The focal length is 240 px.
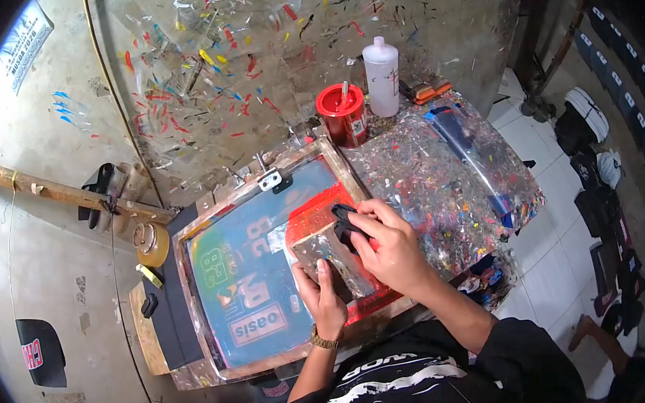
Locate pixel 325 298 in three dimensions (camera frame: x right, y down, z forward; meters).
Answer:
(0.005, 0.137, 0.315)

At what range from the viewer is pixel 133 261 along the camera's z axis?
78.6 centimetres

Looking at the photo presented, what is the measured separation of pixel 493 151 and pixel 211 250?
83.5cm

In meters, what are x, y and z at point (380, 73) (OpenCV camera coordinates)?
(0.133, -0.300, 0.482)

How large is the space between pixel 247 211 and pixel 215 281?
218 millimetres

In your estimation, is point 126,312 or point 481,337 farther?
point 126,312

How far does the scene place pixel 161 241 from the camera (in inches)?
25.68

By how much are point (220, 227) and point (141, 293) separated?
0.47m

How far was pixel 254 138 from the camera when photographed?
66.4cm

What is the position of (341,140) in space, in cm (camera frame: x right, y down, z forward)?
(5.1, -16.2, 60.7)

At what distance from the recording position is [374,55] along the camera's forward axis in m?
0.45

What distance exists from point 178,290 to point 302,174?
527 mm

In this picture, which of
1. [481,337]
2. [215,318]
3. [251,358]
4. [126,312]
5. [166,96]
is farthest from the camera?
[126,312]

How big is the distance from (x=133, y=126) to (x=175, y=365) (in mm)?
726

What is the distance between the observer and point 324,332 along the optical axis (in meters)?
0.32

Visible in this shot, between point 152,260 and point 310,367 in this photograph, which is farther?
point 152,260

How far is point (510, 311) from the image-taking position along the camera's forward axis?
2.599ft

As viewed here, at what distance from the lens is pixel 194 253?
632mm

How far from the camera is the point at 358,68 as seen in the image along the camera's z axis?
586 mm

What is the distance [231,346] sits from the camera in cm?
49.8

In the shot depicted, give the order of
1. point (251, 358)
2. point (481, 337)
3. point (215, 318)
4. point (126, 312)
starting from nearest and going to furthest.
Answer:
point (481, 337) → point (251, 358) → point (215, 318) → point (126, 312)

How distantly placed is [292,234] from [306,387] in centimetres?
34.9
